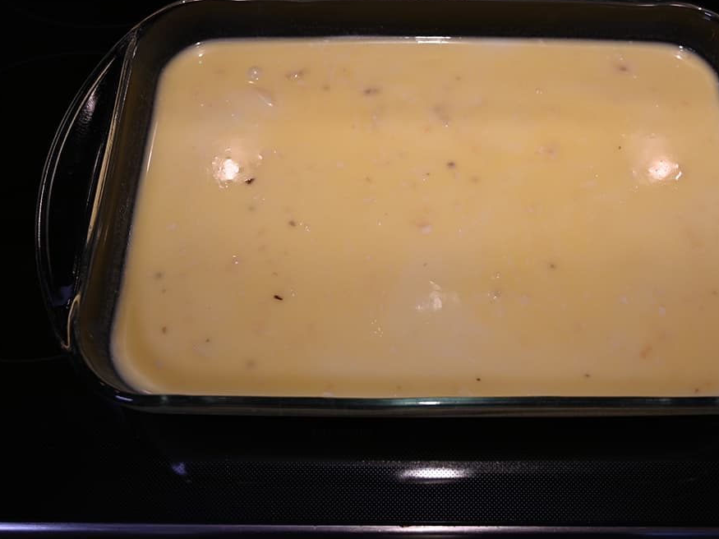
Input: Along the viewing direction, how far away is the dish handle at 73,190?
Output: 0.543 meters
